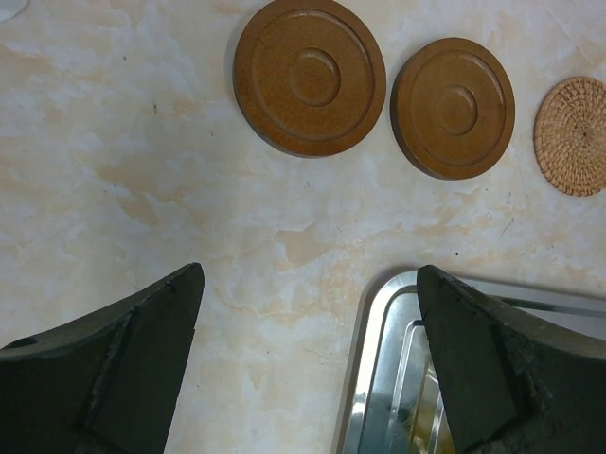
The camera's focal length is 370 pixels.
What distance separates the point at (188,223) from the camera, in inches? 9.8
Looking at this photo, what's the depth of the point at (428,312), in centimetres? 13.5
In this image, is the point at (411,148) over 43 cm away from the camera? nope
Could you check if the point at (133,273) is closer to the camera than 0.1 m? nope
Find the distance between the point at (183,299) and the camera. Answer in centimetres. 12.8
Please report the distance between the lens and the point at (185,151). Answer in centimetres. 24.5
